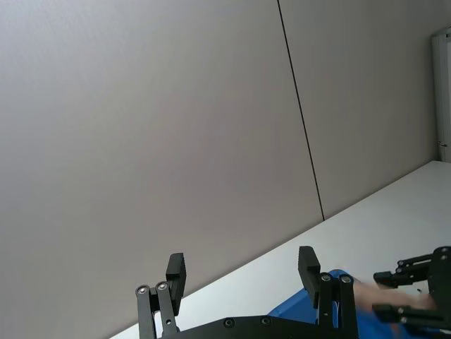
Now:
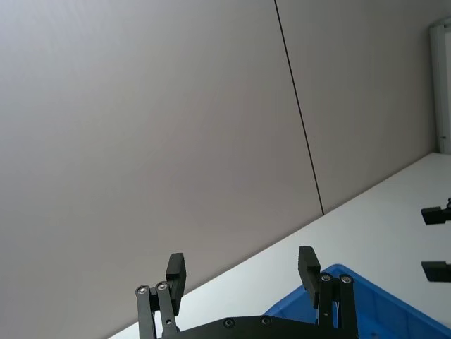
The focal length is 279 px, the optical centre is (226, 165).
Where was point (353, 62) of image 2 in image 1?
[356, 69]
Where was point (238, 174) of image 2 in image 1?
[240, 178]
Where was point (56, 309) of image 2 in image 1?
[56, 308]
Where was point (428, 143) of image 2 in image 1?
[429, 150]
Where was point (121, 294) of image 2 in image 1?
[121, 295]
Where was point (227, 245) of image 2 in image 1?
[228, 248]
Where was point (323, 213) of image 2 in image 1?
[324, 219]
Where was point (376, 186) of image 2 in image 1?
[377, 193]
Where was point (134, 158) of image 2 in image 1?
[138, 159]
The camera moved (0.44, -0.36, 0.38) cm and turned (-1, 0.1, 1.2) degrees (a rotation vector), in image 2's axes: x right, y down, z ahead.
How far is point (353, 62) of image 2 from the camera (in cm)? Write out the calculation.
Same point in image 1: (356, 69)
Lens distortion: small
Corrected for the turn = (356, 69) rotated by (1, -0.1, -1.2) degrees = (354, 61)
Disparity in x = 354 - 353 = 1 px, too small to triangulate
Estimated depth: about 64.6 cm
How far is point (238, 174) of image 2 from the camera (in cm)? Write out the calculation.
Same point in image 1: (240, 178)
Lens distortion: small
Corrected for the turn = (240, 178) rotated by (1, -0.1, -1.2) degrees = (240, 173)
Disparity in x = 240 - 238 = 2 px, too small to triangulate
Estimated depth: about 57.8 cm
